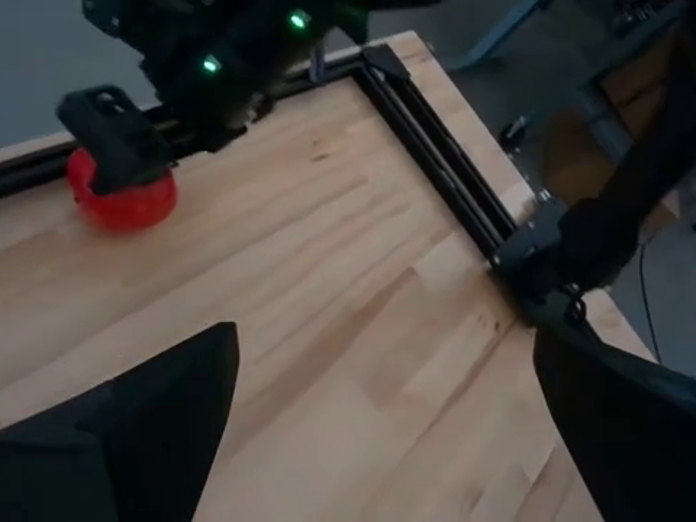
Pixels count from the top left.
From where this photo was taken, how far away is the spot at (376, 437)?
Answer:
Approximately 454 mm
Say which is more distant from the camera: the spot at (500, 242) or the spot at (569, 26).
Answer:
The spot at (569, 26)
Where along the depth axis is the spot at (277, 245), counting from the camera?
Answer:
Approximately 480 mm
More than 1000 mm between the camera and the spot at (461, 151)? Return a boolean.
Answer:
False
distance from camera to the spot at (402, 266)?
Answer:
Approximately 554 mm
